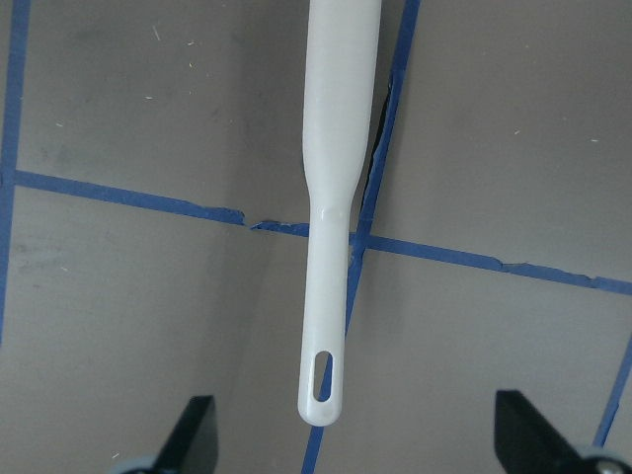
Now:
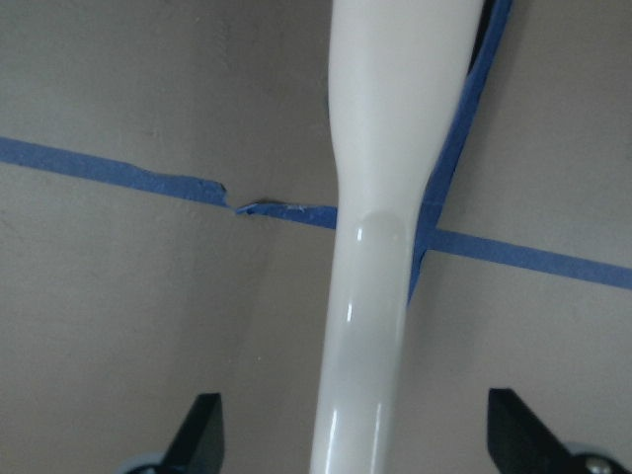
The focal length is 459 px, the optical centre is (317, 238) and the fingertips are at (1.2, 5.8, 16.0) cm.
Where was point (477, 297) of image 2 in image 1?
[399, 279]
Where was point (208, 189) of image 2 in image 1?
[234, 215]
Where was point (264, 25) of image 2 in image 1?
[266, 124]
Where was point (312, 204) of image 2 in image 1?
[295, 222]
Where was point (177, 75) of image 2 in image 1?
[218, 151]
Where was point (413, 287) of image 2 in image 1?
[359, 273]
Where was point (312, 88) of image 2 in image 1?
[293, 155]
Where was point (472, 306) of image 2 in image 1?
[396, 285]
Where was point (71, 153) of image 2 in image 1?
[154, 196]
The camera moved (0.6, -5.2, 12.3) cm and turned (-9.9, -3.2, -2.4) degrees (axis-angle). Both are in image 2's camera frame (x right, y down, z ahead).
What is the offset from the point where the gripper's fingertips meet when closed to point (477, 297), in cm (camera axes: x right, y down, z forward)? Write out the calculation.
In image 1: (399, 279)
Lens distortion: small
Without the rotation = (399, 279) rotated by (9.9, 3.2, 2.4) degrees = (426, 203)
Shift in y = 203 − 297 = -94 px
Pixels from centre = 203 − 238 = -35 px
Depth = (focal length × move down − pixels from centre × move ahead) / shift = (459 × (-5.2) − (-35) × 12.3) / (-94) = (-2386.8 − (-430.5)) / (-94) = -1956.3 / (-94) = 20.8 cm
Right of the camera = (x − centre x) × depth / focal length = (477 − 317) × 20.8 / 459 = 7.3 cm
Down from the camera = (y − centre y) × depth / focal length = (297 − 238) × 20.8 / 459 = 2.7 cm
From the fingertips = (right, down, depth) − fingertips = (7.3, 2.7, 20.8) − (1.2, 5.8, 16.0) = (6.1, -3.1, 4.8) cm
Would the fingertips close on that exact spot? no
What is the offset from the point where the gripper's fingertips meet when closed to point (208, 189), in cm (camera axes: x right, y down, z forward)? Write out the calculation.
In image 1: (234, 215)
Lens distortion: small
Without the rotation = (234, 215) rotated by (9.9, 3.2, 2.4) degrees = (261, 132)
Shift in y = 132 − 189 = -57 px
Pixels from centre = 132 − 238 = -106 px
Depth = (focal length × move down − pixels from centre × move ahead) / shift = (459 × (-5.2) − (-106) × 12.3) / (-57) = (-2386.8 − (-1303.8)) / (-57) = -1083 / (-57) = 19.0 cm
Right of the camera = (x − centre x) × depth / focal length = (208 − 317) × 19.0 / 459 = -4.5 cm
Down from the camera = (y − centre y) × depth / focal length = (189 − 238) × 19.0 / 459 = -2.0 cm
From the fingertips = (right, down, depth) − fingertips = (-4.5, -2.0, 19.0) − (1.2, 5.8, 16.0) = (-5.7, -7.8, 3.0) cm
Would the fingertips close on that exact spot? no
